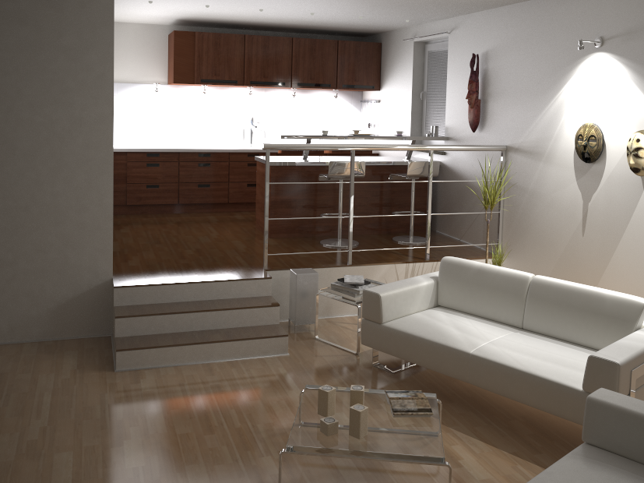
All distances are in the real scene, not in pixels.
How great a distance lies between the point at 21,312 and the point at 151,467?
220cm

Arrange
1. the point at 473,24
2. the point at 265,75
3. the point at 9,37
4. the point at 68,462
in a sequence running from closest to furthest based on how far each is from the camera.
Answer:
the point at 68,462
the point at 9,37
the point at 473,24
the point at 265,75

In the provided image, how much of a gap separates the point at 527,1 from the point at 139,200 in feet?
16.2

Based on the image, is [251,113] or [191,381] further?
[251,113]

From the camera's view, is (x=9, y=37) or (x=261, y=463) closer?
(x=261, y=463)

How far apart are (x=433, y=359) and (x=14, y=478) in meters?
2.39

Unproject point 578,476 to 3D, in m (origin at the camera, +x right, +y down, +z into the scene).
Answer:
(1.01, 0.92, 2.83)

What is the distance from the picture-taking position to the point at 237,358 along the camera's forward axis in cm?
502

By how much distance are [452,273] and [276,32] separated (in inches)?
206

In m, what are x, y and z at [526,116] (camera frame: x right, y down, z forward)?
(1.82, -1.11, 5.96)

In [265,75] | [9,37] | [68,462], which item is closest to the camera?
[68,462]

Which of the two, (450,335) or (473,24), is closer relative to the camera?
(450,335)

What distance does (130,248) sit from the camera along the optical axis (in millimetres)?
6387

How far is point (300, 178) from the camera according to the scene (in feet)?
23.1

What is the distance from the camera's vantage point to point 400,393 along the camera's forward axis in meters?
3.80

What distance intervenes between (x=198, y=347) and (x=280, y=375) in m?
0.62

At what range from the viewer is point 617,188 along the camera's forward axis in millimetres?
4997

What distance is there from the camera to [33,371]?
4715mm

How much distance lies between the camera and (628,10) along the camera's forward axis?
473cm

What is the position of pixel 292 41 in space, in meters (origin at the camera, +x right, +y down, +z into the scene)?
(-0.38, -2.53, 8.43)

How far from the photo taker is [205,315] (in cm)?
514

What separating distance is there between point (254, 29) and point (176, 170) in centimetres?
216

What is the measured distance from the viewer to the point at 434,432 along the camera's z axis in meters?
3.48
